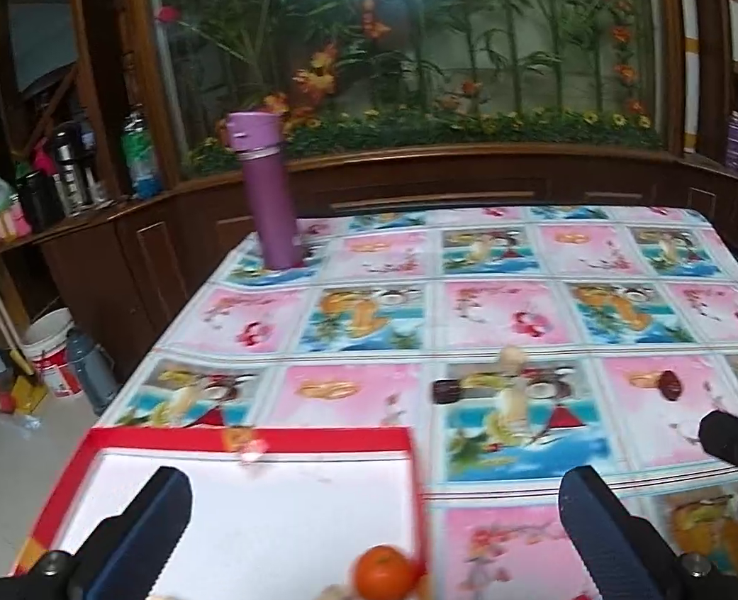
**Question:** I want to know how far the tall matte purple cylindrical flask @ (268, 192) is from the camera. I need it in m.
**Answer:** 0.547 metres

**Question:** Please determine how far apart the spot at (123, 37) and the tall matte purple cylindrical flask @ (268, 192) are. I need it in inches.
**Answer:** 54.2 inches

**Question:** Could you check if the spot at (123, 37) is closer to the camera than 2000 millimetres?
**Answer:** yes

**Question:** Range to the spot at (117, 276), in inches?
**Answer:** 54.4 inches

